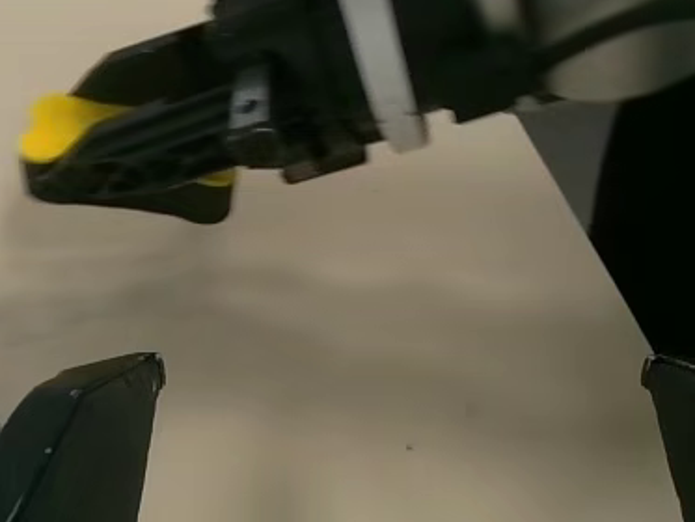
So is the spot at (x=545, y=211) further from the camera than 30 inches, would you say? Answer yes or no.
No

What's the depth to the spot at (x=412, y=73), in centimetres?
It's about 19.7 centimetres away.

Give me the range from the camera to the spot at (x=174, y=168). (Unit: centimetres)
21.5 centimetres, roughly.

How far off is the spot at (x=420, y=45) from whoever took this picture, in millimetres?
Approximately 194 millimetres.

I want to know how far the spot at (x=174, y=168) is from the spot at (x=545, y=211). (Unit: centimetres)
19.7 centimetres or so.

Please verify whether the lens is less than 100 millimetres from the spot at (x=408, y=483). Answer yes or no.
No

